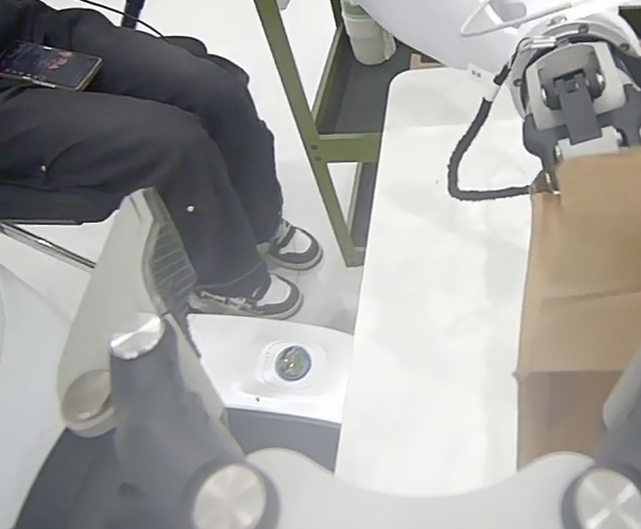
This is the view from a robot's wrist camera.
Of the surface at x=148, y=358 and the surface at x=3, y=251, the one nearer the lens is the surface at x=148, y=358.
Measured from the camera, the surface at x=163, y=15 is 1.875 meters away.
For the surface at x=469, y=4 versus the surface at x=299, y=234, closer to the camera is the surface at x=469, y=4.
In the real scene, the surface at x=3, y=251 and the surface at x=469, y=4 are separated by 1.384 meters, point to point.
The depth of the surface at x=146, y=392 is 0.084 meters.
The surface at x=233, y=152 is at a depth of 0.870 meters.
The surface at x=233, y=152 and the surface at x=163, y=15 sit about 1.311 meters from each other.
